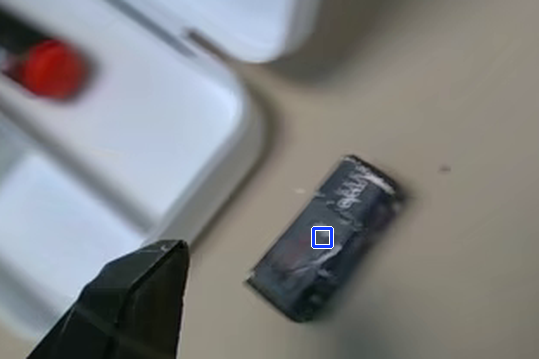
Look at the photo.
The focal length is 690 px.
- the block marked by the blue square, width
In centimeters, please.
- 2.1 centimeters
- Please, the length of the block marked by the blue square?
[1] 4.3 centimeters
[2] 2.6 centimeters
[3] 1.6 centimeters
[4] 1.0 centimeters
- 1
